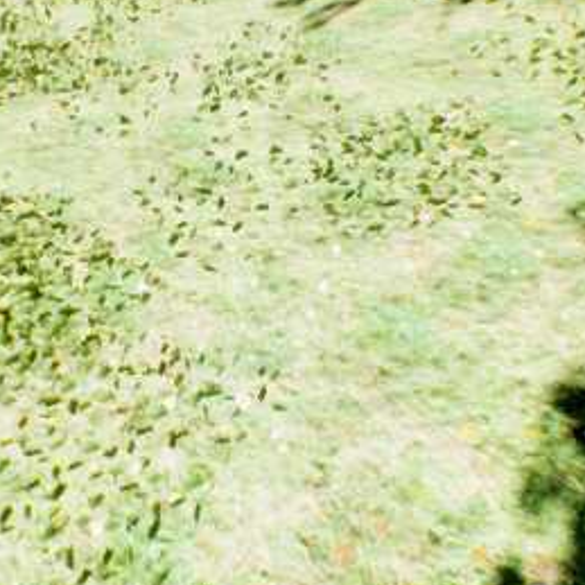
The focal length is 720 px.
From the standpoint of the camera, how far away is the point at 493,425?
4.09 metres

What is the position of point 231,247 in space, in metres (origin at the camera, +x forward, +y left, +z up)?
(5.41, 0.47, 0.36)

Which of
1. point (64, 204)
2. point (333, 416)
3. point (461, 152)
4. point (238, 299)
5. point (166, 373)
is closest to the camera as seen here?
point (333, 416)

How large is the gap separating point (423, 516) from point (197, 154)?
12.5 feet

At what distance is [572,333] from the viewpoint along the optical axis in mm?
4392

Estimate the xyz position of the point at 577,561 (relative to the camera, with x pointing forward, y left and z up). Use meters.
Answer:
(3.57, -1.25, -1.16)

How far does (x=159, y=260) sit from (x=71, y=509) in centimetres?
197

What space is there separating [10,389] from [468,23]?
5449 millimetres

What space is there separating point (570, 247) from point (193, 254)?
8.62ft

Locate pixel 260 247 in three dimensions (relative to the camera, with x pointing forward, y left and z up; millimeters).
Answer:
(5397, 252, 361)

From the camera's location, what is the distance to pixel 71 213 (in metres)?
6.17

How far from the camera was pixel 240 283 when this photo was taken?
518 cm

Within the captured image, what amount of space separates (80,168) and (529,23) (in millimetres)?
4542

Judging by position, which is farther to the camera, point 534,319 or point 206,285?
point 206,285

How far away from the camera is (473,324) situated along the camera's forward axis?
15.0 feet

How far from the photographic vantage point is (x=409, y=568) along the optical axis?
145 inches

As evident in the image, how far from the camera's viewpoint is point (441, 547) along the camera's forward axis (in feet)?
12.2

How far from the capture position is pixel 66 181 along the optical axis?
21.4 ft

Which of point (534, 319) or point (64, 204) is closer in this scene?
point (534, 319)

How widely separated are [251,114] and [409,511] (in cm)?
410

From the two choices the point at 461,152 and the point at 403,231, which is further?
the point at 461,152

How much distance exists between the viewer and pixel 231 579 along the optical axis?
3.78 meters

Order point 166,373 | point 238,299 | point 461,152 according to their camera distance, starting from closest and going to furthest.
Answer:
point 166,373
point 238,299
point 461,152
